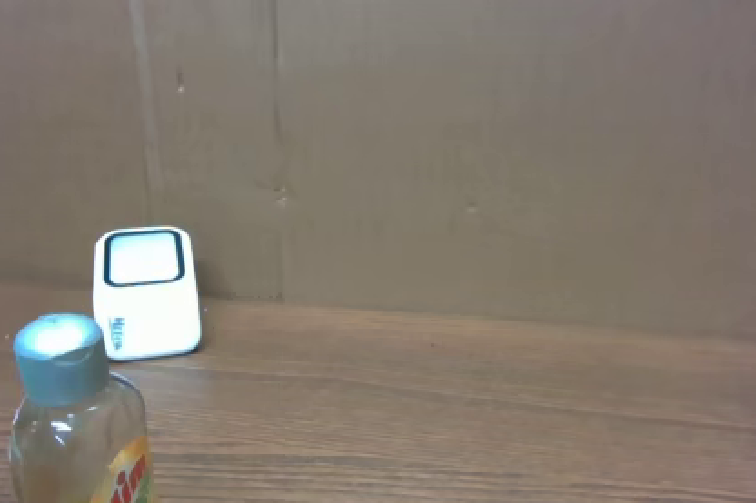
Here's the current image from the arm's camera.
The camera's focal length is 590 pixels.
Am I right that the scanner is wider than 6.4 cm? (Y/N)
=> Y
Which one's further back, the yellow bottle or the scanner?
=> scanner
